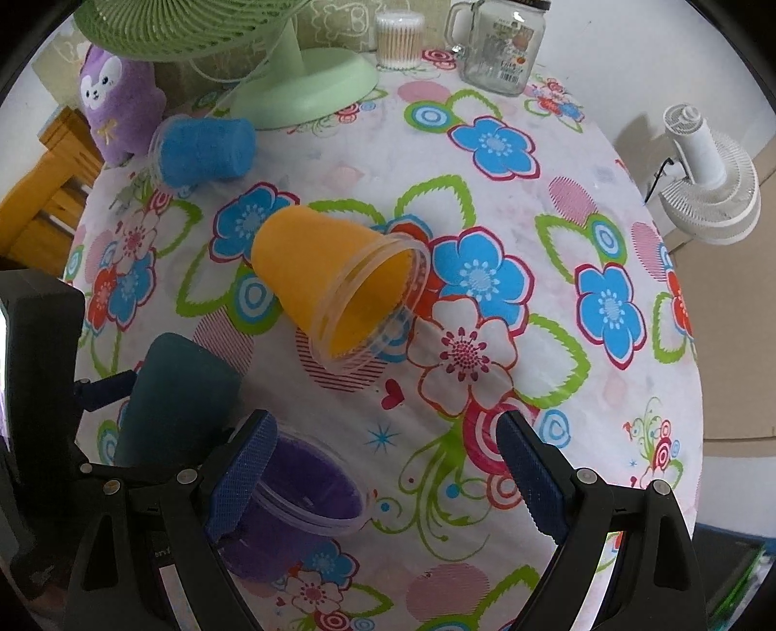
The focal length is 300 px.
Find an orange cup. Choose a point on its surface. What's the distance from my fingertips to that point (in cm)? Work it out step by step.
Where the fingertips would meet: pixel (388, 414), depth ≈ 12.9 cm
Orange cup: pixel (343, 279), depth ≈ 11.7 cm
Ahead = object depth - fingertip depth = 11.7 - 12.9 = -1.2 cm
Right of the fingertips ≈ -1.8 cm
Down from the fingertips ≈ -5.8 cm
Straight-line distance = sqrt(ahead^2 + right^2 + down^2) = sqrt((-1.2)^2 + (-1.8)^2 + (-5.8)^2) = 6.2 cm
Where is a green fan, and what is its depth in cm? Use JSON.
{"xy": [300, 86], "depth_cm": 22.4}
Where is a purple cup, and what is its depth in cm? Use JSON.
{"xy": [305, 518], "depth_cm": 10.9}
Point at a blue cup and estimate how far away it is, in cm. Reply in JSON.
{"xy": [195, 150], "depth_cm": 17.2}
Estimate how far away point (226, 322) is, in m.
0.189
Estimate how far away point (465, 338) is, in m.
0.182
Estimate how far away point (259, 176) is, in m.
0.219
